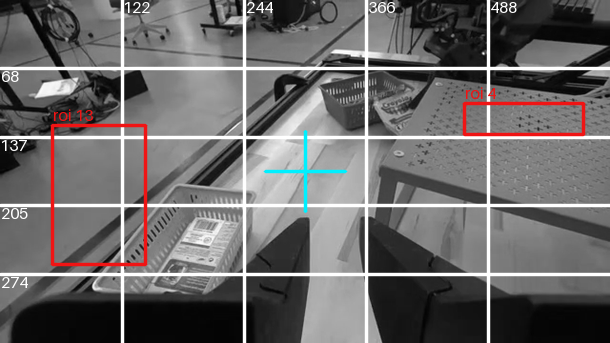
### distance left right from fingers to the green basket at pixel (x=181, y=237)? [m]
Left 0.163 meters

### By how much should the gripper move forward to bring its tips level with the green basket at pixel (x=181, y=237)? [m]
0.226 meters

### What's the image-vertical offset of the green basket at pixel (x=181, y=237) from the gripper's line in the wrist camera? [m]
Down 0.144 meters

